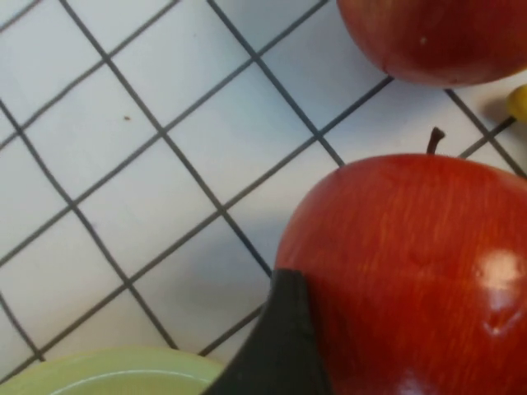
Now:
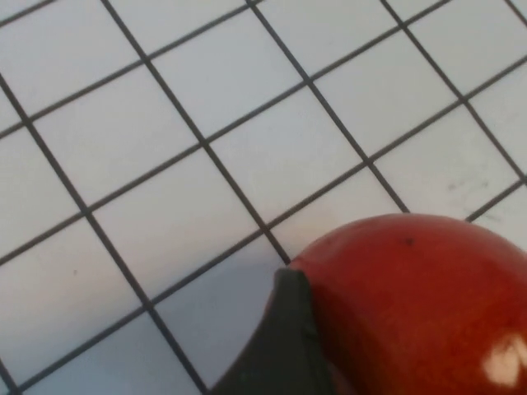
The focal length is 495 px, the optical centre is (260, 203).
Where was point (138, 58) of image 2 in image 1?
out of view
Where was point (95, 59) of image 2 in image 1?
out of view
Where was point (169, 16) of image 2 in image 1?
out of view
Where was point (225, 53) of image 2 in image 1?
out of view
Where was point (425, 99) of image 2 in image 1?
out of view
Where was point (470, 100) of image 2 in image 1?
out of view
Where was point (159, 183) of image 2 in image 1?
out of view
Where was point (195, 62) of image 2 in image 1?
out of view
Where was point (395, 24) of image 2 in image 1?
out of view
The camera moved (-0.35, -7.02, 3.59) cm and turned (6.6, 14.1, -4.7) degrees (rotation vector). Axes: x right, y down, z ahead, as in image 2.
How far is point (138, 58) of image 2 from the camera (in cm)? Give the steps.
Same point in image 1: out of view, so can't triangulate
Depth ≈ 20.5 cm
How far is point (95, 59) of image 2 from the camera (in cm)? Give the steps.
Same point in image 1: out of view, so can't triangulate
Depth ≈ 20.0 cm
